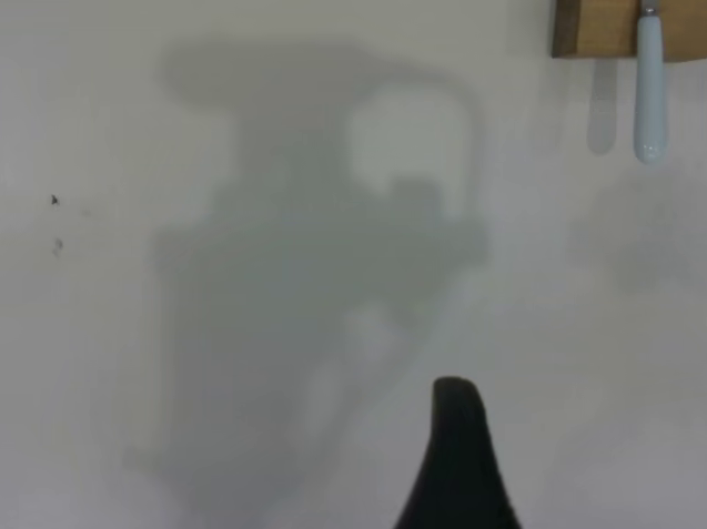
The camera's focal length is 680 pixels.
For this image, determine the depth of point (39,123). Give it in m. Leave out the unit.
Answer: 0.32
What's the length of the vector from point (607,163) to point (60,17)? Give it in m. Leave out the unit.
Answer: 0.27
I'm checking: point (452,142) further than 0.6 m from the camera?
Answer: no
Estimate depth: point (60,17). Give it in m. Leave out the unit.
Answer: 0.32
